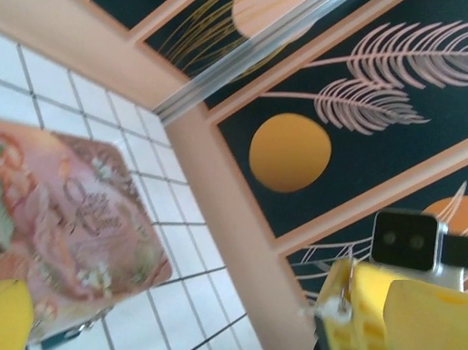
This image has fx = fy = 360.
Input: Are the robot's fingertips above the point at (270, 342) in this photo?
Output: Yes
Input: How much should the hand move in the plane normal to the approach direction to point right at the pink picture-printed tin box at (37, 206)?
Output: Left: 13.6 cm and down: 8.7 cm
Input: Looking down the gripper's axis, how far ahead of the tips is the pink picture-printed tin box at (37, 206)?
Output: 17.6 cm
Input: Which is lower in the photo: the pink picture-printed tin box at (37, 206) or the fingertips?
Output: The fingertips
